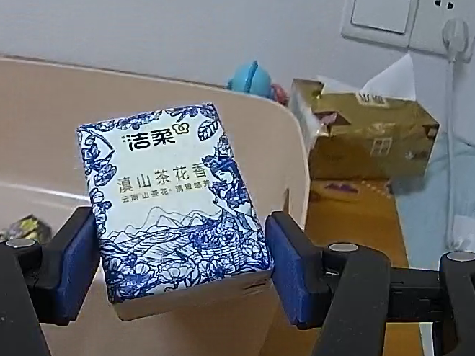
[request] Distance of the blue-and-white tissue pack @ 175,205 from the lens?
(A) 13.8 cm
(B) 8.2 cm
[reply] (A)
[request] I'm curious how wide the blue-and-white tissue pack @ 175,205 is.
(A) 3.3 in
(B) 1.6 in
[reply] (B)
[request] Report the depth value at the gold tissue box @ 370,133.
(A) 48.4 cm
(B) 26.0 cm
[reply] (A)
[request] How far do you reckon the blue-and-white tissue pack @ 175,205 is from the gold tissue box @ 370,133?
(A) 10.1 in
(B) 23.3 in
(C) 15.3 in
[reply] (C)
